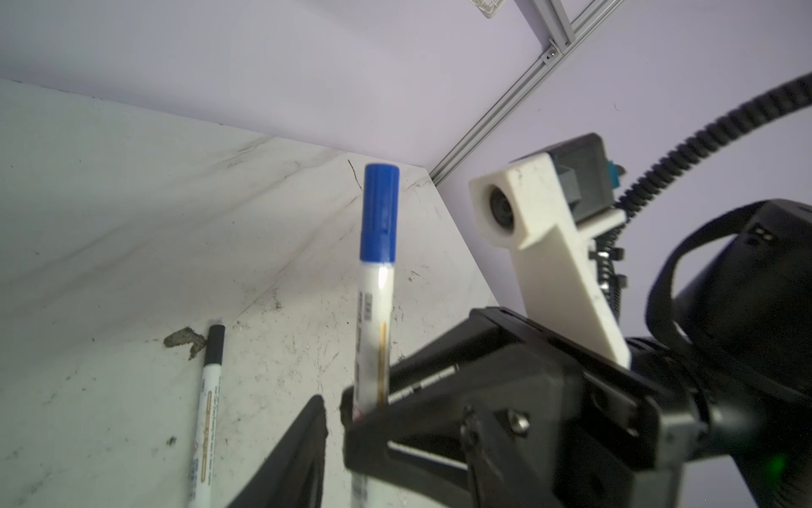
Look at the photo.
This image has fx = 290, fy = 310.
Which direction should the white pen at (382,175) be pushed, away from the camera or toward the camera, so it ends up the same distance from the lens as the black cap at (215,341)?
A: away from the camera
B: toward the camera
Answer: A
Between the black cap at (215,341) and the white pen at (382,175), which has the smaller pixel column number, counting from the image's left edge: the white pen at (382,175) or the black cap at (215,341)?
A: the white pen
B: the black cap
Answer: B
Consider two statements: the white pen at (382,175) is to the right of the black cap at (215,341), and the white pen at (382,175) is to the left of the black cap at (215,341). Which statement holds, the second claim or the first claim?
A: the second claim
B: the first claim
Answer: B
To touch the black cap at (215,341), would the camera have to travel farther than the white pen at (382,175) is from it?
A: yes
B: no
Answer: A
Viewing this photo on a small screen that starts at the top and scrolls down, which of the black cap at (215,341) or the white pen at (382,175) comes into view last?
A: the white pen
B: the black cap
Answer: B
